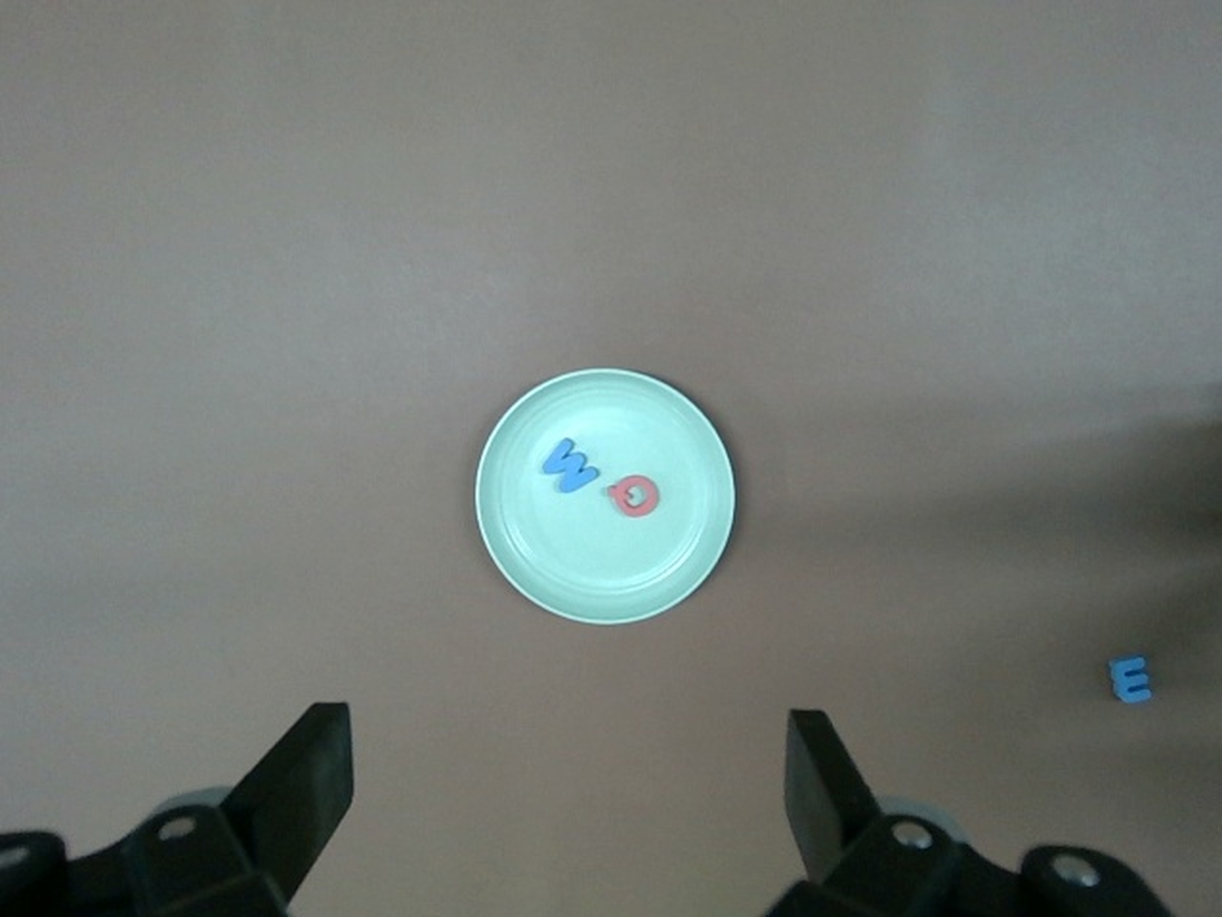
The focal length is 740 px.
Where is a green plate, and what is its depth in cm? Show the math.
Pixel: (600, 553)
Endpoints: (489, 438), (720, 553)
Span in pixels = sqrt((720 - 489)^2 + (553 - 438)^2) = 258 px
Actual span: about 20.0 cm
Depth = focal length * actual span / span in pixels = 740 * 20.0 / 258 = 57.4 cm
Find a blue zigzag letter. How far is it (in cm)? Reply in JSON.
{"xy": [566, 463], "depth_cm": 58.7}
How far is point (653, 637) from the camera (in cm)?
61.5
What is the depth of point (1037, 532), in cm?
58.6
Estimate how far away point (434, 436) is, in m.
0.599
